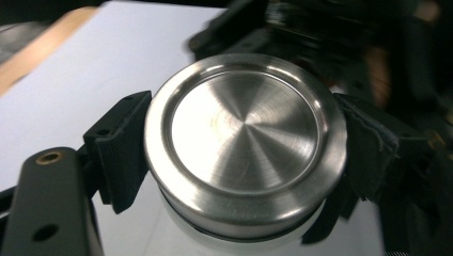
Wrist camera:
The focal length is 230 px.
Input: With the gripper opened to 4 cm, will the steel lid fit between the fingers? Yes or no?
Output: No
